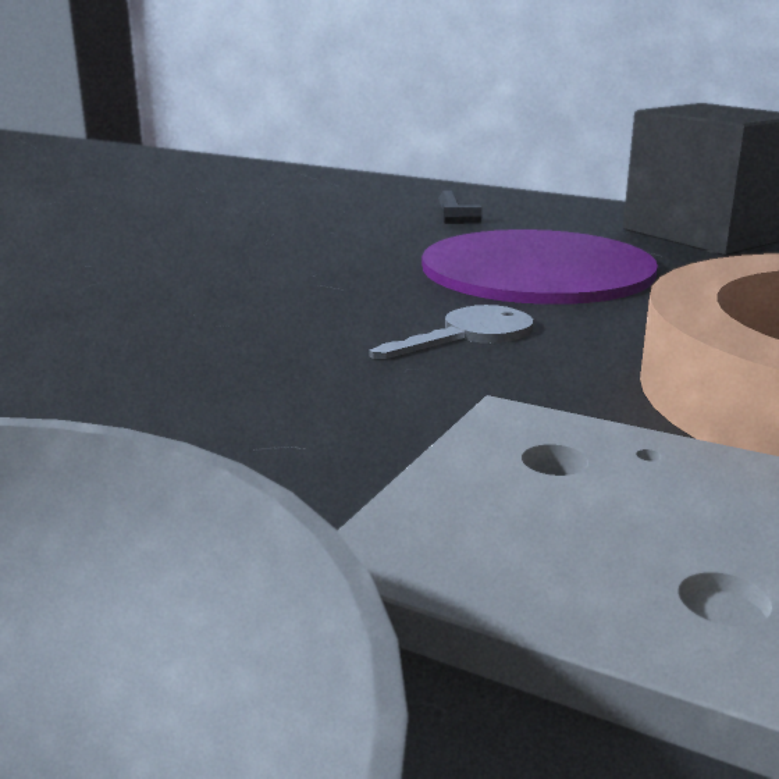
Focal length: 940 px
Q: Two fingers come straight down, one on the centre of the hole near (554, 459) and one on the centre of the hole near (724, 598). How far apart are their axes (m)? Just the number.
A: 0.05
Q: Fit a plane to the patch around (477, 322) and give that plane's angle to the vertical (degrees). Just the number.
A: 90
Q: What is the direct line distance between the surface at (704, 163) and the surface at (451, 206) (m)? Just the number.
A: 0.11
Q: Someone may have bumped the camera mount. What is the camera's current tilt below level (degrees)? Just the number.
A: 24
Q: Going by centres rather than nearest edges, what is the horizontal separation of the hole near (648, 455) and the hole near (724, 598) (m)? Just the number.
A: 0.05
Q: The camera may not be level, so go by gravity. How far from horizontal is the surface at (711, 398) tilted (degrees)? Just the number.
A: 90
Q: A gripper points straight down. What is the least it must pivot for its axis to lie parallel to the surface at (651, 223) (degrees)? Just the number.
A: 0
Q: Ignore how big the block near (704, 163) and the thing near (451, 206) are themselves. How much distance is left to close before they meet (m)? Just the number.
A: 0.06
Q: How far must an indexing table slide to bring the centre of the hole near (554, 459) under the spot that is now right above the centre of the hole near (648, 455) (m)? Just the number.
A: 0.02
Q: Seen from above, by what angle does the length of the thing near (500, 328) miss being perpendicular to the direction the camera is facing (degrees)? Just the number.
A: 36
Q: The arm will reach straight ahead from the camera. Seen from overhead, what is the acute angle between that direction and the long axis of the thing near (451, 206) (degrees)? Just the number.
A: 2
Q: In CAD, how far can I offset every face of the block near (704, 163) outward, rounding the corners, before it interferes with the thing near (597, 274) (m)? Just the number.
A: 0.03
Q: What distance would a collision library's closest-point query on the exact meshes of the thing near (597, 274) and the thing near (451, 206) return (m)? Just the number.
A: 0.03
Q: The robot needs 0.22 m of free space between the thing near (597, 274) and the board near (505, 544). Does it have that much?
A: No.
